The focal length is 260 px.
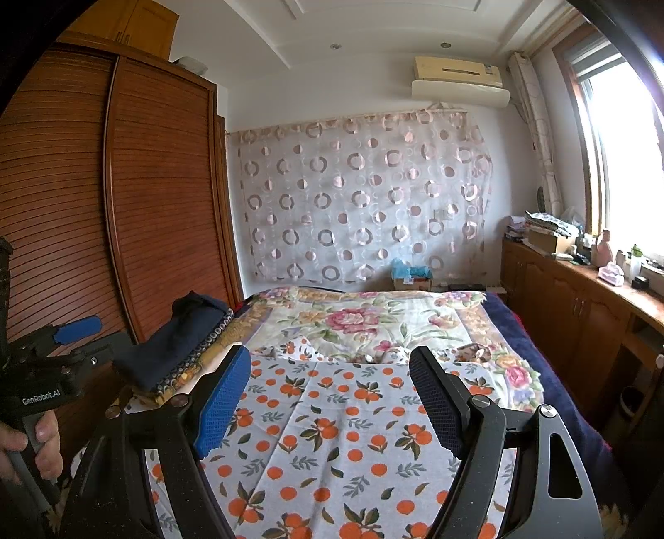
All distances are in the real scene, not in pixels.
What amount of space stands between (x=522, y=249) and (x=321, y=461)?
1.98m

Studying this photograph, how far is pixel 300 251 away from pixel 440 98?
1.79 metres

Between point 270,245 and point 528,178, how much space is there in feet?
7.84

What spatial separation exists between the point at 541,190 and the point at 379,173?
141.2cm

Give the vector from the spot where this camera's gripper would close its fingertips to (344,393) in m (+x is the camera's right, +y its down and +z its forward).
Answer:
(0.023, 0.152, 0.308)

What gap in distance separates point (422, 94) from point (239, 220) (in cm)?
193.5

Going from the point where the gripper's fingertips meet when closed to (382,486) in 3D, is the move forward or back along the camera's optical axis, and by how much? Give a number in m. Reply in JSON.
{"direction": "forward", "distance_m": 0.125}

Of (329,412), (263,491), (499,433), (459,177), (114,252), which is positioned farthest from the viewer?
(459,177)

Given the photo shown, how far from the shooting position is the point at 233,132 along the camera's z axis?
1.99m

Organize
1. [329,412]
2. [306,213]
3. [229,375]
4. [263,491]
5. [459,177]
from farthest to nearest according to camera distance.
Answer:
[306,213]
[459,177]
[329,412]
[263,491]
[229,375]

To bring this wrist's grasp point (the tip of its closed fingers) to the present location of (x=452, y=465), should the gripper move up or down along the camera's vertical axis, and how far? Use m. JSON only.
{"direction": "down", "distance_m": 0.204}

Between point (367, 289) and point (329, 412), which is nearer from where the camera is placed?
point (329, 412)

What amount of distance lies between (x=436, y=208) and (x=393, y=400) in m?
1.86

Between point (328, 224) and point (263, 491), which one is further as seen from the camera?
point (328, 224)

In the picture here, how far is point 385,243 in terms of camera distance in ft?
6.87

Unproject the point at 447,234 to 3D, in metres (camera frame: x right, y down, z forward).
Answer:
(0.948, -0.419, 1.955)

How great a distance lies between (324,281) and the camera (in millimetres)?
2292

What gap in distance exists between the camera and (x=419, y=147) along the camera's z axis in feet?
5.83

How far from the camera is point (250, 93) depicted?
1876 millimetres

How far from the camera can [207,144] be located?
1112mm

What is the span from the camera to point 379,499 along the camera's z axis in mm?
235

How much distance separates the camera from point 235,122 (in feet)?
6.55

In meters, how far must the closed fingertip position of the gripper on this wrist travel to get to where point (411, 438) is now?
0.29

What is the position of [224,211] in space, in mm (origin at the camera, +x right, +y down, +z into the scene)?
(-595, -420, 1347)

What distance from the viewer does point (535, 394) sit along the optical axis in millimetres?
573

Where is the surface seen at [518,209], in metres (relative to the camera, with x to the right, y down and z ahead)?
(1.588, -0.658, 1.743)

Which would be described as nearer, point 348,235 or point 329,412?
point 329,412
